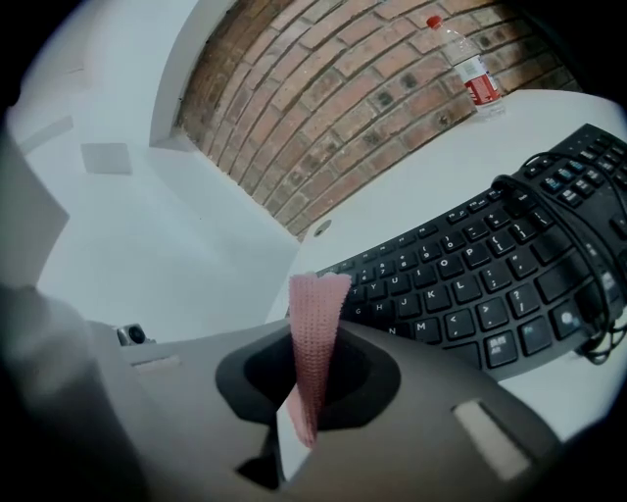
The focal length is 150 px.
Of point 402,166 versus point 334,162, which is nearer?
point 402,166

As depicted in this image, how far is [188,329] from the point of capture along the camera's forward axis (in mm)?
318

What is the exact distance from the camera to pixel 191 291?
334 millimetres

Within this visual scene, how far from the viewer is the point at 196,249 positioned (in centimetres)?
36.2

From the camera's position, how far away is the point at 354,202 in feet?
1.23

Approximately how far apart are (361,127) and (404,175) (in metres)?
0.17

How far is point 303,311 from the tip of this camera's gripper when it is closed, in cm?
3.7

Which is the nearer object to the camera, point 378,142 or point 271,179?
point 378,142

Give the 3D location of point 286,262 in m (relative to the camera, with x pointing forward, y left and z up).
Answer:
(0.541, 0.101, -0.064)

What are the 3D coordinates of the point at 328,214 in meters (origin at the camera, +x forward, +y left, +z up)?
(0.467, -0.047, 0.099)

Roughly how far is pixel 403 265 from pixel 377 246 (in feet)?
0.13

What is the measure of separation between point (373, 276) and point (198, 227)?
47.9 cm

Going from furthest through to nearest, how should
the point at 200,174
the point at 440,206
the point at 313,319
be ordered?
the point at 200,174 → the point at 440,206 → the point at 313,319

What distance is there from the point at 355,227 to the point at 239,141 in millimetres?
454

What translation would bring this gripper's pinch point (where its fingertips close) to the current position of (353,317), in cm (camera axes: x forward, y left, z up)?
(1.0, -4.0, -0.8)

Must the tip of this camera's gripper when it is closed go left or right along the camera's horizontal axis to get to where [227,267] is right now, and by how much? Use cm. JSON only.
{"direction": "left", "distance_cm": 25.0}

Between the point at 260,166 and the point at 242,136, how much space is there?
113 mm

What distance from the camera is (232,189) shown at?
1.621 ft

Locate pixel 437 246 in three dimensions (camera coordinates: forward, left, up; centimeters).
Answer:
(9.6, -9.6, -0.1)

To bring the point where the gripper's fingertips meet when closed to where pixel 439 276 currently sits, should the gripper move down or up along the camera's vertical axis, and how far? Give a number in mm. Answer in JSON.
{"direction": "up", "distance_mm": 32}

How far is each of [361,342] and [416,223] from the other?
165 mm

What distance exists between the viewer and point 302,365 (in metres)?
0.08

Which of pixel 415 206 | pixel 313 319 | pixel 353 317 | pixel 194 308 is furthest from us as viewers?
pixel 194 308

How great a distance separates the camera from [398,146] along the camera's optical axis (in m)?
0.30

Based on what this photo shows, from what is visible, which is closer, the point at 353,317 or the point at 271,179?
the point at 353,317

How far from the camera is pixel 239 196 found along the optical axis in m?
0.51

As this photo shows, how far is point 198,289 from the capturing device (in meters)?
0.35
